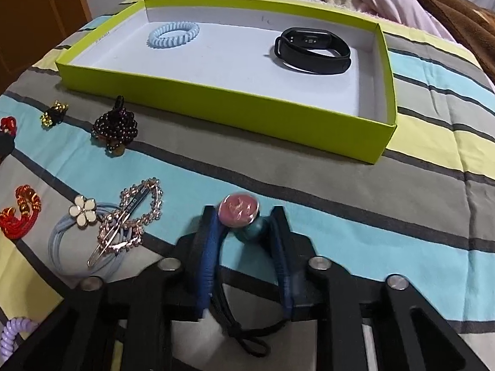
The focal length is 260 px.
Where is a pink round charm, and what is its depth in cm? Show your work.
Pixel: (239, 208)
Edges: (218, 210), (258, 210)
Size in the image = 258 − 218 = 40 px
True size ≈ 1.9 cm
Distance from the camera = focal length × true size ÷ size in the image = 260 × 1.9 ÷ 40 = 12.3 cm
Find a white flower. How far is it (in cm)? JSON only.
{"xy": [82, 209], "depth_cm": 12.0}
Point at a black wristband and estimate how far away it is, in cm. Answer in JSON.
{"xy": [293, 46], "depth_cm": 19.5}
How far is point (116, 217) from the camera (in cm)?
12.6
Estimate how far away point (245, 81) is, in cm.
19.6
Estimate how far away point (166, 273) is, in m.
0.071
